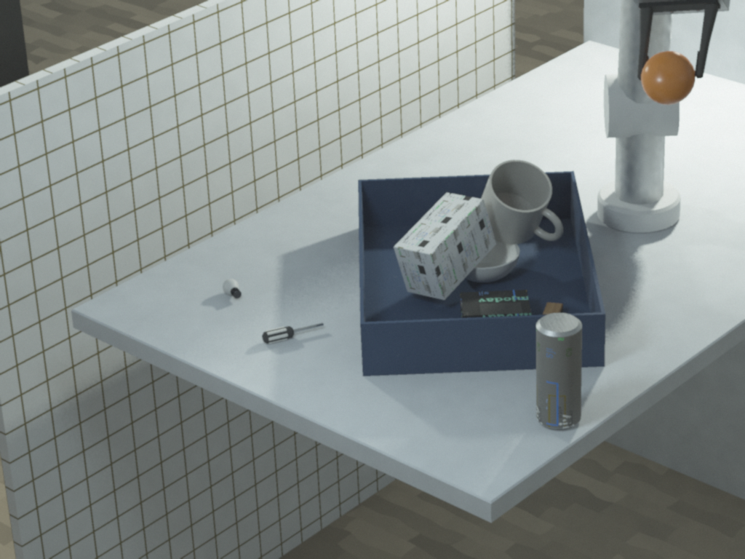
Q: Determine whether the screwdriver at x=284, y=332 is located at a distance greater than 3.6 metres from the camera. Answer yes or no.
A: no
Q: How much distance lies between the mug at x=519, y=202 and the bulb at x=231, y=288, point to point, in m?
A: 0.41
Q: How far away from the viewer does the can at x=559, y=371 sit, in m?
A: 2.46
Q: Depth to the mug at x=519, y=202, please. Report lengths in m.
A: 2.87
